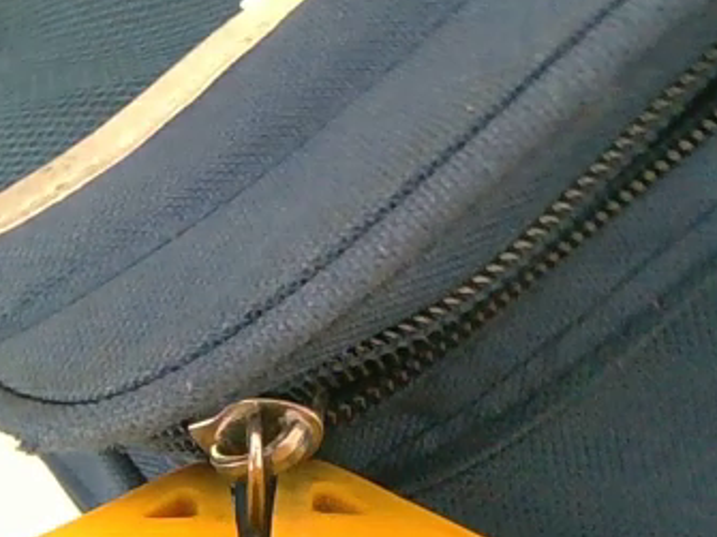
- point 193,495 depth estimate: 8.3 centimetres
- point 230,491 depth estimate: 8.5 centimetres
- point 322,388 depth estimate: 9.2 centimetres
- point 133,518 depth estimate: 7.8 centimetres
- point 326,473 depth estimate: 9.1 centimetres
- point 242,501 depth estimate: 8.4 centimetres
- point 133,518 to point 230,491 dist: 1.1 centimetres
